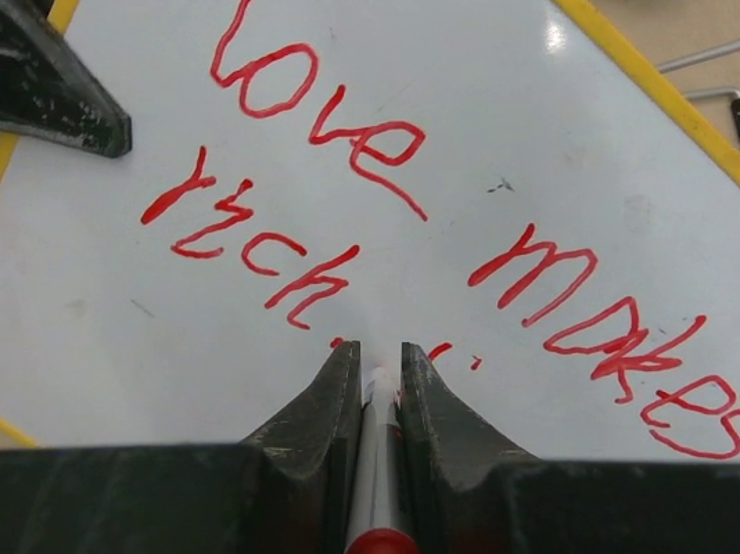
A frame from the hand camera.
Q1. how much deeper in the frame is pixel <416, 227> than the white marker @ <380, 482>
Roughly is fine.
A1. 3 inches

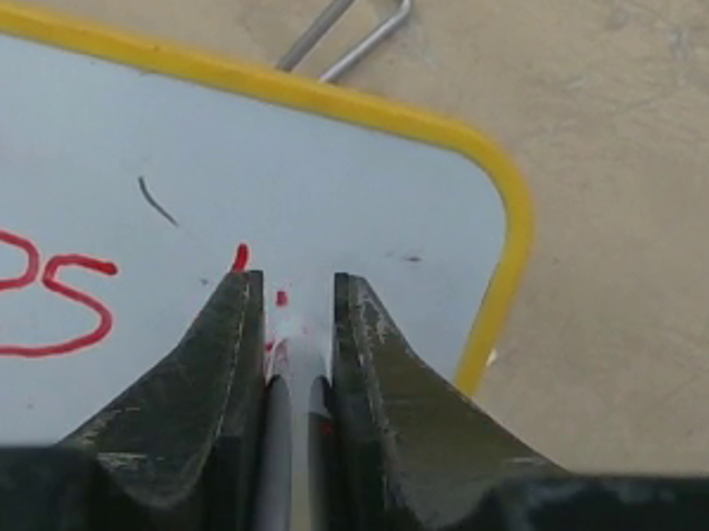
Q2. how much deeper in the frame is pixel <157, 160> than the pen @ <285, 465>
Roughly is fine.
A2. 4 inches

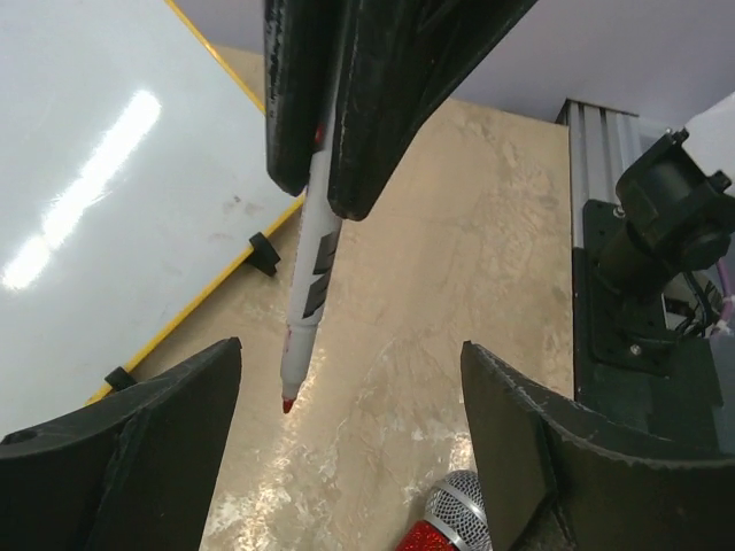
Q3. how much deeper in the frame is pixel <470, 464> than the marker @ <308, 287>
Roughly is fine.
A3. 9 inches

